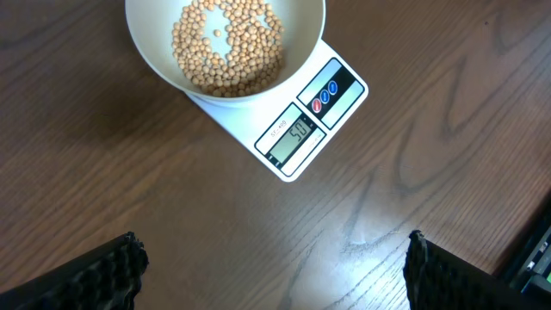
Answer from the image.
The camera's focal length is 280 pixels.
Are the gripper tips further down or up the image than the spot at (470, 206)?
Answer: down
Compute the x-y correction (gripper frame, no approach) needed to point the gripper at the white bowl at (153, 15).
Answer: left: 4.4in / up: 3.0in
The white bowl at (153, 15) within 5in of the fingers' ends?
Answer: no
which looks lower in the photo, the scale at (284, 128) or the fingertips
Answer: the fingertips
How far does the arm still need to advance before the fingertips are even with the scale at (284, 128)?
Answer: 8.8in
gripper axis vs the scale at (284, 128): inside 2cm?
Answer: no
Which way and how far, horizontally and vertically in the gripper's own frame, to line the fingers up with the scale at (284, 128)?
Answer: right: 0.3in / down: 1.5in
